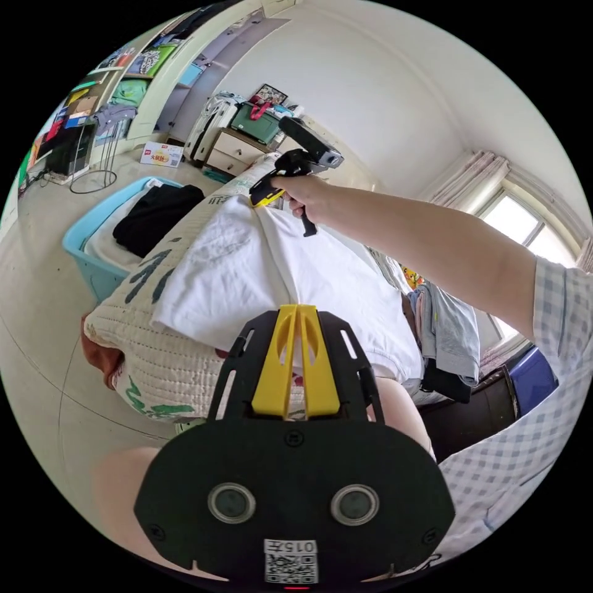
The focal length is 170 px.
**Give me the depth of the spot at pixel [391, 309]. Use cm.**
roughly 47.5 centimetres

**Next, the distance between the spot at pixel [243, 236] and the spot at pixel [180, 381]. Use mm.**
roughly 216 millimetres

